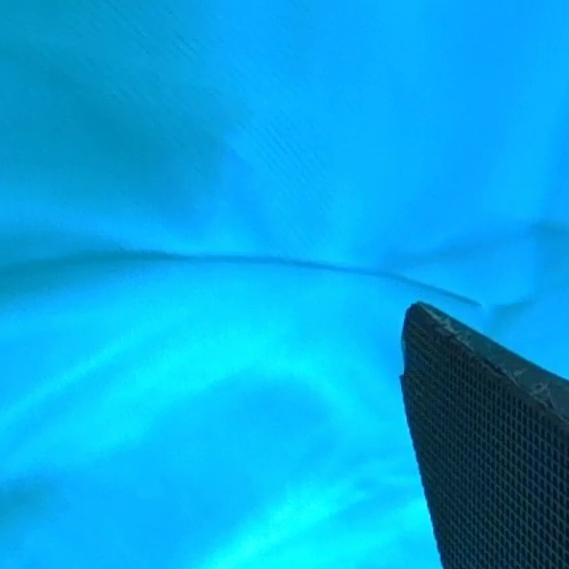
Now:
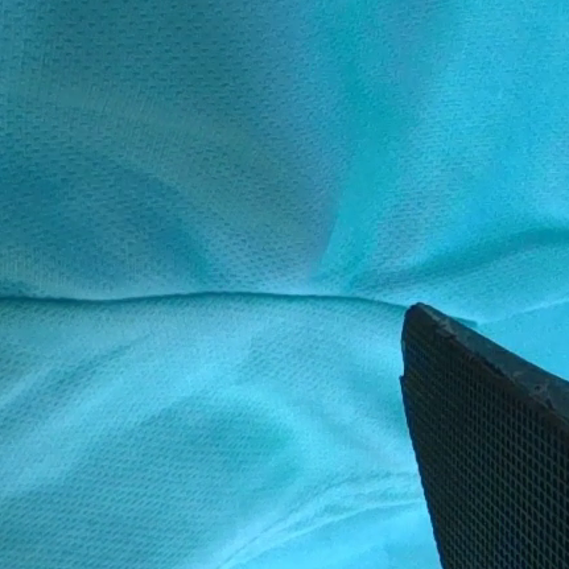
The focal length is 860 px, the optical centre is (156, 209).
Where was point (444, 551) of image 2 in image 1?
on the gripper
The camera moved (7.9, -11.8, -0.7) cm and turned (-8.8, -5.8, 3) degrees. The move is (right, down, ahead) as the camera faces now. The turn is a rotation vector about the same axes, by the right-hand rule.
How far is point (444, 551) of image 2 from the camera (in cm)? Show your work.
Same point in image 1: it moves with the camera, so can't triangulate
Depth ≈ 12.5 cm
